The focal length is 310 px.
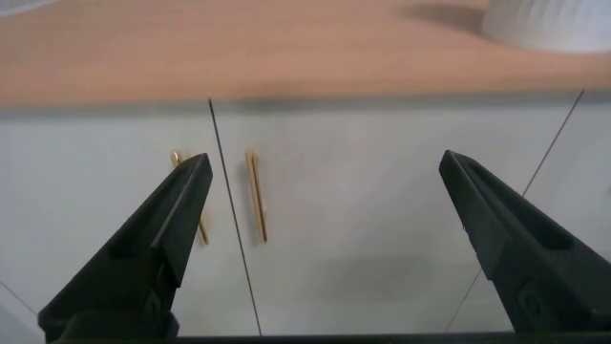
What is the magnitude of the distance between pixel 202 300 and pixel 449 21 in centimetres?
64.2

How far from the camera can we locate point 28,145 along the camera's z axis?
345mm

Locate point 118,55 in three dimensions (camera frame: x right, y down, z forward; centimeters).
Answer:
(-21.5, -14.1, 35.9)

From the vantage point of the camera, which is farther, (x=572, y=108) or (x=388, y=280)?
(x=388, y=280)

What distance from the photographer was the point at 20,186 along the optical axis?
384 mm

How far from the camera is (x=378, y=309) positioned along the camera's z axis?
2.022 feet

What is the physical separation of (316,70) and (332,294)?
16.63 inches

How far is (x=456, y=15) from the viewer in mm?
527

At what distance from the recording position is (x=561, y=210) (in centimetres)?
44.8

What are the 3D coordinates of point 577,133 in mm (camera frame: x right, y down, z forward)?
(317, -51, 358)

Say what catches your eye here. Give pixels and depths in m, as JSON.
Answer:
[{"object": "holder", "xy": [549, 24], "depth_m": 0.338}]

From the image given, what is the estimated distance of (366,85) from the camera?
11.69 inches

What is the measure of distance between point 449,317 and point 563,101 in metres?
0.49

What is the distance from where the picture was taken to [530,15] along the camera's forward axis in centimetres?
34.6

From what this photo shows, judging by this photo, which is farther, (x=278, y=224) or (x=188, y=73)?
(x=278, y=224)

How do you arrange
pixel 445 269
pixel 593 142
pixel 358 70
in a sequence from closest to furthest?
pixel 358 70 < pixel 593 142 < pixel 445 269

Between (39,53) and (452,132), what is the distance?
0.50 metres

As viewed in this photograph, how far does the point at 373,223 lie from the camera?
0.45 meters
